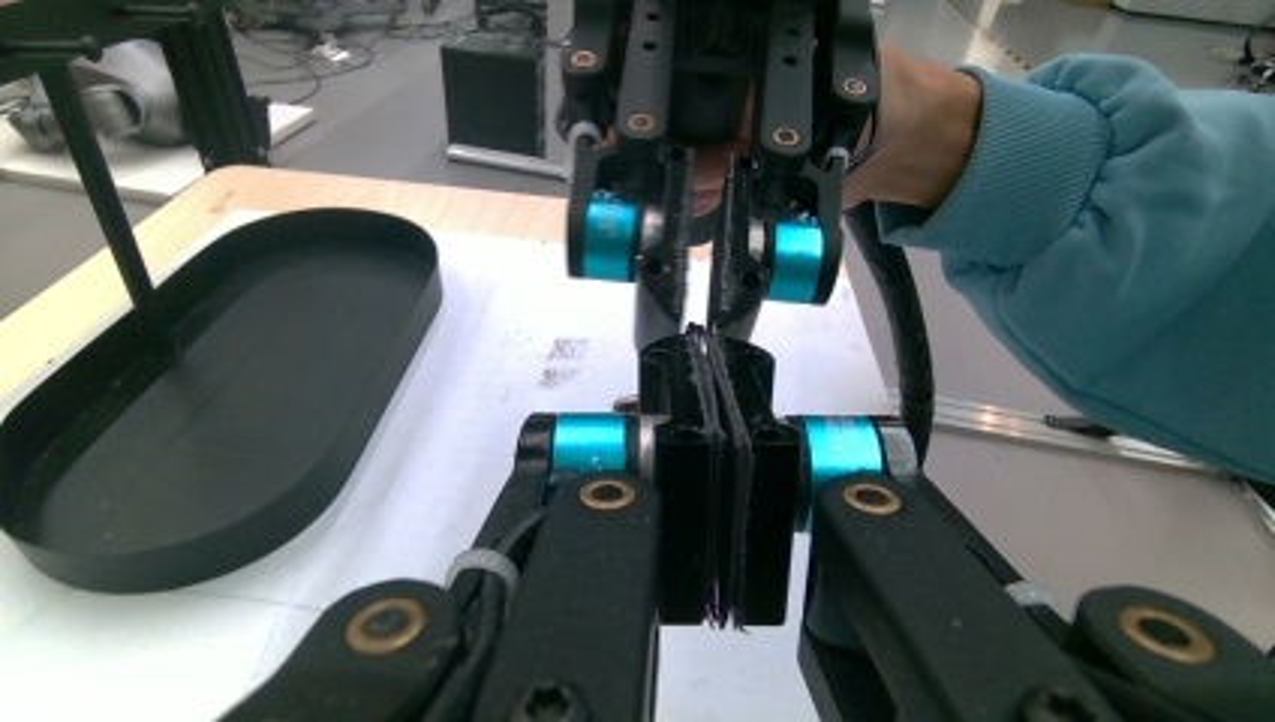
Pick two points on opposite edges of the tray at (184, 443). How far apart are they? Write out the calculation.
Real size ≈ 28.1 cm
Edge pixels: (37, 566), (432, 241)
Size in the image = √((432 - 37)² + (566 - 241)²) = 512 px
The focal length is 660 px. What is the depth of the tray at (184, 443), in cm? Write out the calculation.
Distance from the camera = focal length · real size / size in the image = 660 · 28.1 / 512 = 36.2 cm
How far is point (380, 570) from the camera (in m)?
0.297
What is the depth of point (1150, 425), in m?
0.272
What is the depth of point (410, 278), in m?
0.466
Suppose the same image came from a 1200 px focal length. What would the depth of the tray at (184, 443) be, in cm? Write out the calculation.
Distance from the camera = focal length · real size / size in the image = 1200 · 28.1 / 512 = 65.9 cm
